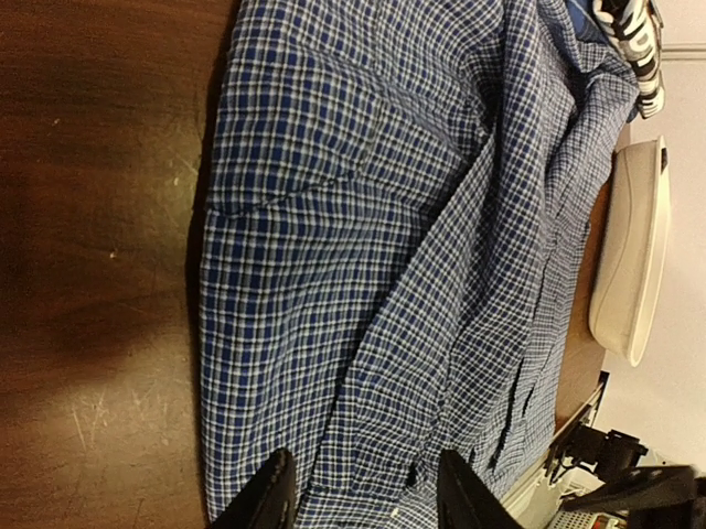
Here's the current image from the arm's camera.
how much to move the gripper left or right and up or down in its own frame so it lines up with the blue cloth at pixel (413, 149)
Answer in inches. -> 0.8 inches to the right; 2.8 inches up
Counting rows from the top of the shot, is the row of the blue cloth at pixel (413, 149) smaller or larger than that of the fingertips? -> smaller
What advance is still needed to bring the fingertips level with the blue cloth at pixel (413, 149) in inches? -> 4.3 inches
